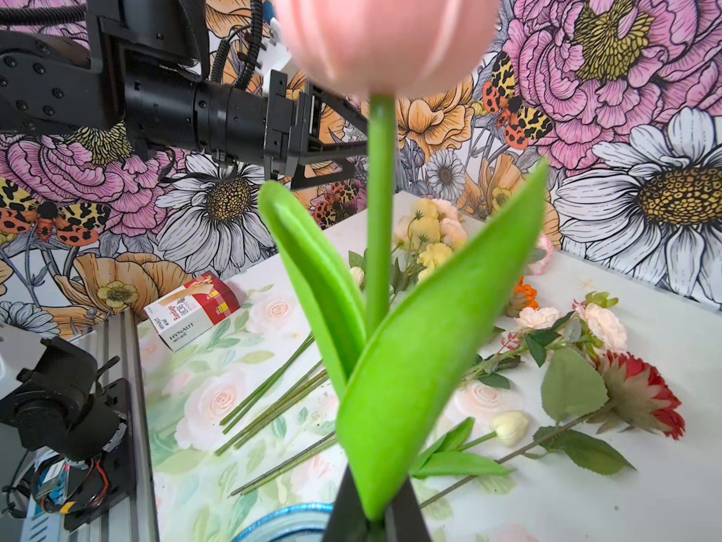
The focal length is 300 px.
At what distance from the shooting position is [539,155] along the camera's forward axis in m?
0.55

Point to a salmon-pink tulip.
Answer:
(380, 188)

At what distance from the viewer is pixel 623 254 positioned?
498 mm

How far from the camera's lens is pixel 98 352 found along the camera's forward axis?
0.55 metres

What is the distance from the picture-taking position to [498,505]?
0.28m

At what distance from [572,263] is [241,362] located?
57.7 cm

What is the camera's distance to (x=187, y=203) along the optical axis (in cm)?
62.9

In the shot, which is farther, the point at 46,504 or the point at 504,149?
the point at 504,149

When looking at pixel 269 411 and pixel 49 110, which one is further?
pixel 269 411

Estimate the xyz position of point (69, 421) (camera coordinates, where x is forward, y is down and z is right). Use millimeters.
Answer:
(333, 151, -312)

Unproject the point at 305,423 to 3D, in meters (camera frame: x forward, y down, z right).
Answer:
(0.385, 0.182, -0.070)

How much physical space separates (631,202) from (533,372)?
1.020 feet

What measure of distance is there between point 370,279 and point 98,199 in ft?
2.20

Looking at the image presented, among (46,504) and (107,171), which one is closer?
(46,504)

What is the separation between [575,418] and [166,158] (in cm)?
73.8

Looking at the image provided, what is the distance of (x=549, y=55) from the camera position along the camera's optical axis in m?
0.47

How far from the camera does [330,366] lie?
77 millimetres

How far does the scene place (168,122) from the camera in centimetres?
25.9
